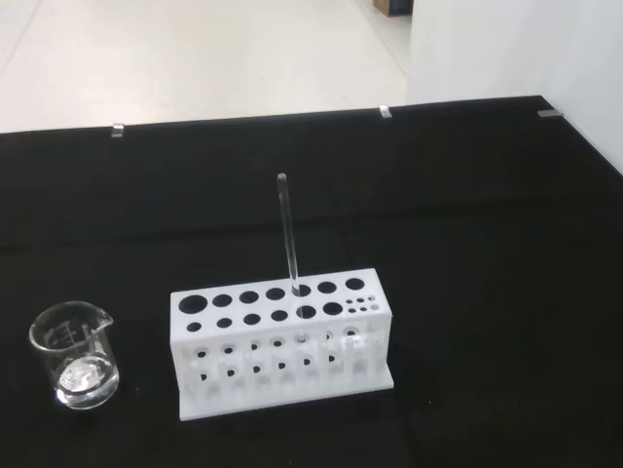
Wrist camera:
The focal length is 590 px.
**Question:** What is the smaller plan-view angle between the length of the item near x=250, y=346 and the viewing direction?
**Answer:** ~80 degrees.

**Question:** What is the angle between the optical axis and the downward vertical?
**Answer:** ~51 degrees.

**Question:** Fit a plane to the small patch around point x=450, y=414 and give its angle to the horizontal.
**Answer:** ~0 degrees.

